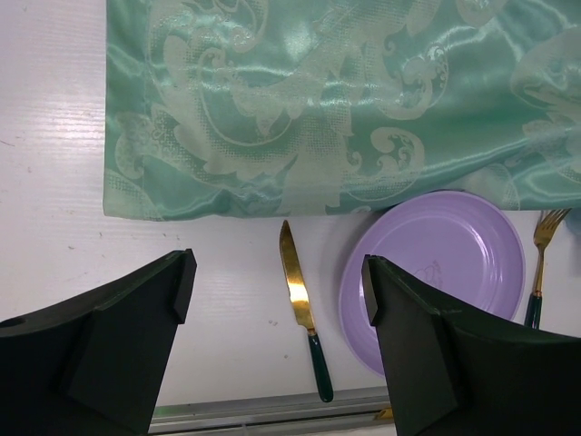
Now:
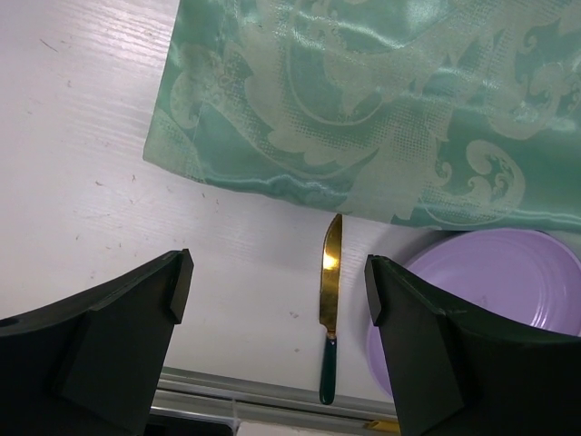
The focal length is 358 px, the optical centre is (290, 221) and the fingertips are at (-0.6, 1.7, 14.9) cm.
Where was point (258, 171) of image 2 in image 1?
[203, 197]
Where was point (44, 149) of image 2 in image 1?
[18, 229]
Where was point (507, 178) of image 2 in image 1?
[409, 149]
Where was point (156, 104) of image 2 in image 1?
[105, 166]
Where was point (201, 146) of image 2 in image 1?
[151, 190]
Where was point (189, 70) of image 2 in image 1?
[126, 132]
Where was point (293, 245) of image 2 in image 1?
[253, 258]
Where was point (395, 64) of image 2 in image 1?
[290, 88]
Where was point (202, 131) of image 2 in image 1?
[149, 177]
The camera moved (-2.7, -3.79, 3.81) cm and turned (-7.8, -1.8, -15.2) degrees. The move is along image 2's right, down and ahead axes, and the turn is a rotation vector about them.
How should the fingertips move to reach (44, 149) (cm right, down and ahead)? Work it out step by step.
In image 1: (18, 229)
Lens distortion: small
Corrected for the turn = (18, 229) rotated by (7.8, 1.8, 15.2) degrees = (44, 111)
Parallax in y = 111 - 149 = -38 px
Pixels from centre = 111 - 221 = -110 px
Depth = (focal length * move down - pixels from centre * move ahead) / parallax = (358 * (-3.79) - (-110) * 3.81) / (-38) = (-1356.82 - (-419.1)) / (-38) = -937.72 / (-38) = 24.7 cm
Right of the camera ≈ -17.2 cm
Down from the camera ≈ -5.1 cm
Offset = (right, down, depth) - fingertips = (-17.2, -5.1, 24.7) - (-0.6, 1.7, 14.9) = (-16.6, -6.8, 9.8) cm
Would closing now pinch that exact spot? no
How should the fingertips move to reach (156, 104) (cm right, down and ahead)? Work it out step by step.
In image 1: (105, 166)
Lens distortion: small
Corrected for the turn = (105, 166) rotated by (7.8, 1.8, 15.2) degrees = (140, 69)
Parallax in y = 69 - 104 = -35 px
Pixels from centre = 69 - 221 = -152 px
Depth = (focal length * move down - pixels from centre * move ahead) / parallax = (358 * (-3.79) - (-152) * 3.81) / (-35) = (-1356.82 - (-579.12)) / (-35) = -777.7 / (-35) = 22.2 cm
Right of the camera = (x - centre x) * depth / focal length = (156 - 290) * 22.2 / 358 = -8.3 cm
Down from the camera = (y - centre y) * depth / focal length = (104 - 221) * 22.2 / 358 = -7.3 cm
Offset = (right, down, depth) - fingertips = (-8.3, -7.3, 22.2) - (-0.6, 1.7, 14.9) = (-7.7, -9.0, 7.3) cm
Would closing now pinch that exact spot? no
